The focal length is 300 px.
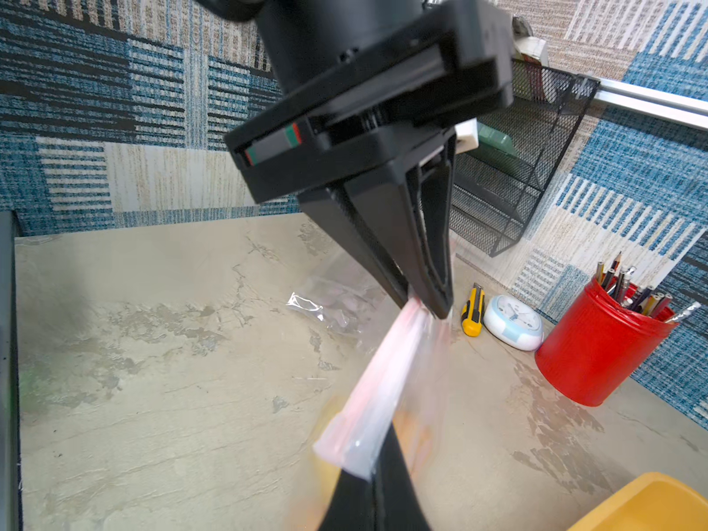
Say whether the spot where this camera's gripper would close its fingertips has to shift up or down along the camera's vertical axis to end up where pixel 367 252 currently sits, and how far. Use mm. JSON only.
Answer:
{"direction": "up", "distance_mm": 55}

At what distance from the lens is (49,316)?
0.34 m

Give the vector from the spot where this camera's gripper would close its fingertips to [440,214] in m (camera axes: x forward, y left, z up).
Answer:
(0.045, -0.035, 0.073)

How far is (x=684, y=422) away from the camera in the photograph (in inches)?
17.36

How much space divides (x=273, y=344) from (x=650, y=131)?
2.167 feet

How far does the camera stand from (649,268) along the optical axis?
1.591 ft

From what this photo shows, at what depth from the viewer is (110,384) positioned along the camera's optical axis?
29.8 cm

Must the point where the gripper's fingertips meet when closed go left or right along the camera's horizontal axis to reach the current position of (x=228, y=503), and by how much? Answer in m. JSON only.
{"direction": "left", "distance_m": 0.106}

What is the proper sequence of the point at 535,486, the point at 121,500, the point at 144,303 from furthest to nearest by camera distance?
the point at 144,303 > the point at 535,486 > the point at 121,500

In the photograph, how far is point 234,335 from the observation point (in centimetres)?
37.6

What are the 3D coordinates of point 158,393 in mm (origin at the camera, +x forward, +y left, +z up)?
(300, 187, -114)

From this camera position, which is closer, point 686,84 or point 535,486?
point 535,486

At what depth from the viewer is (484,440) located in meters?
0.34

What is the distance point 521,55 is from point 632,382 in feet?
1.77

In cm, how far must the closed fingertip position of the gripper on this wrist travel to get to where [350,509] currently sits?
3.5

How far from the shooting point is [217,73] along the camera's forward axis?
517 millimetres

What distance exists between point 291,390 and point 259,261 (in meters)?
0.24

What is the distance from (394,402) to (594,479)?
41.2cm

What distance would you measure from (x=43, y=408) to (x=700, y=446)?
2.629 ft

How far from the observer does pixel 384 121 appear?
92 millimetres

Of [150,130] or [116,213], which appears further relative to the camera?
[116,213]

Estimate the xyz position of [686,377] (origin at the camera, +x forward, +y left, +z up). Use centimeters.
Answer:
(47.0, -56.4, -17.7)

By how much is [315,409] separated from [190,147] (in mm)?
479

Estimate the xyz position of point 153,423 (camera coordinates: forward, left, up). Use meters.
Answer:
(0.279, 0.178, -0.131)

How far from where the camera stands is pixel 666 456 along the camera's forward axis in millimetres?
381

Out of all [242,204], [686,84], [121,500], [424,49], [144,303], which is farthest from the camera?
[242,204]

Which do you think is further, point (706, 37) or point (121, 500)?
point (706, 37)
